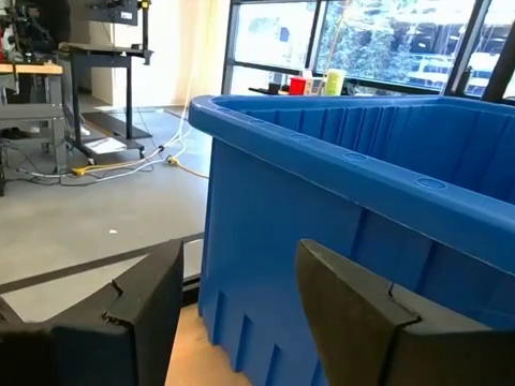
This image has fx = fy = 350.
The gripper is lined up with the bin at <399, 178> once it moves 2 in to the right and 1 in up.
